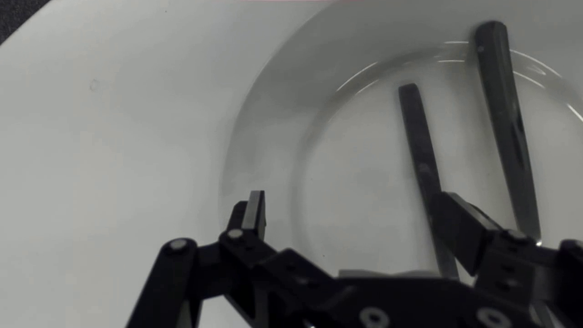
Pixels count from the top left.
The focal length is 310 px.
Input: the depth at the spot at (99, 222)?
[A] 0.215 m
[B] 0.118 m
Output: A
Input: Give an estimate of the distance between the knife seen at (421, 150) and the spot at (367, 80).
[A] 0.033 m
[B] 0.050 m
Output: B
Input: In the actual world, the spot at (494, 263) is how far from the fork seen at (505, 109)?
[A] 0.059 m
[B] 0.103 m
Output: B
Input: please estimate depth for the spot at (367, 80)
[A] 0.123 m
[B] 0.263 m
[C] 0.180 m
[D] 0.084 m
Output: C
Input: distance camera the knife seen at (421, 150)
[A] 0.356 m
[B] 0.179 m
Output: B
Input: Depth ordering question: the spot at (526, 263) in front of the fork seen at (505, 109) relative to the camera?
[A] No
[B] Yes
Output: B
